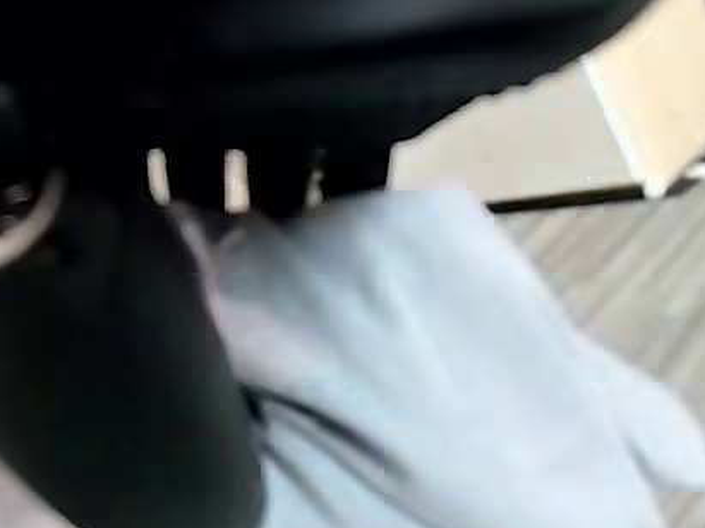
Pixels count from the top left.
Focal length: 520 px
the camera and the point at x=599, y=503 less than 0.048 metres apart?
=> nope
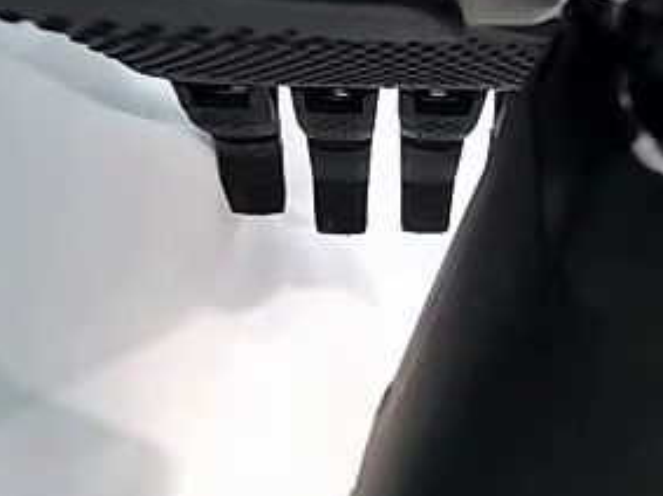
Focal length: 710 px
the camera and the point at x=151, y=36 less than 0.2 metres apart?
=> yep
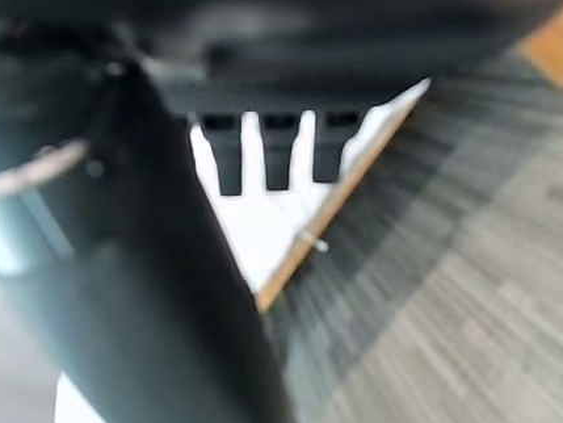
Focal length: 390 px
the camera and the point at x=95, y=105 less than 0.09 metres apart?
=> yep
